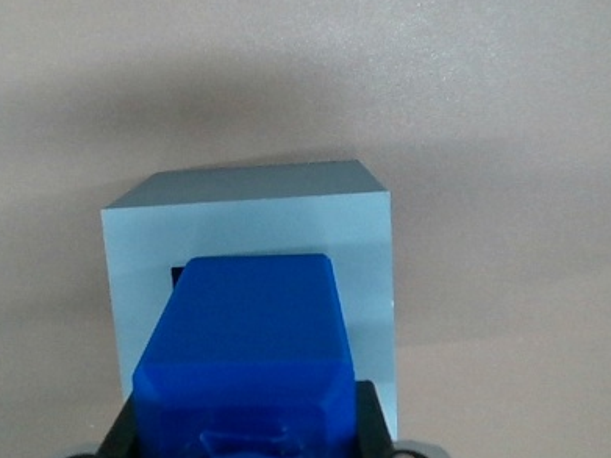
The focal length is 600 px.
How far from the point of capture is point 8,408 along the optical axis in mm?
289

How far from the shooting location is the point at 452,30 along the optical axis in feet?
0.861

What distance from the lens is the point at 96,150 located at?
266 mm

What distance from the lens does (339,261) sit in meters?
0.201

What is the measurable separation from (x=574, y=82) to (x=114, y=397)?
259 mm

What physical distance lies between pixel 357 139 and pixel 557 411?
167mm

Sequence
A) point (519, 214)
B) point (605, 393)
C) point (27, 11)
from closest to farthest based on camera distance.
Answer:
1. point (27, 11)
2. point (519, 214)
3. point (605, 393)

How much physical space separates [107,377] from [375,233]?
0.162m

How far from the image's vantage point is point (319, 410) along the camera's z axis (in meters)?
0.124

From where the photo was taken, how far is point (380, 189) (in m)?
0.200

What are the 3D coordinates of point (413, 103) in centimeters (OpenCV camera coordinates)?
(4.8, -5.6, 26.8)

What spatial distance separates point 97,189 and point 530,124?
0.652 ft

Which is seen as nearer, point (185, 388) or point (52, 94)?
point (185, 388)

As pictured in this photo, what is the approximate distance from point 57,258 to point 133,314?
0.097 meters

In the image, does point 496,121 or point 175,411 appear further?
point 496,121

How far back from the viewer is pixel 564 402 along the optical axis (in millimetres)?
302

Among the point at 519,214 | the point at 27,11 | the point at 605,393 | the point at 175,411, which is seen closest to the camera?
the point at 175,411

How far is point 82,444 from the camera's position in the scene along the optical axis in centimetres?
29.4

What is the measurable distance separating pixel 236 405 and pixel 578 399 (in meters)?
0.236

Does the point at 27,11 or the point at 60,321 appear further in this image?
the point at 60,321

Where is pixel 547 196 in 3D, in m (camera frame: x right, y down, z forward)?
(0.112, -0.015, 0.280)

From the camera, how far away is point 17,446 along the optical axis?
0.961 feet

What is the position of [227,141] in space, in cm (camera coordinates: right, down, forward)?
(-3.5, -4.0, 26.9)
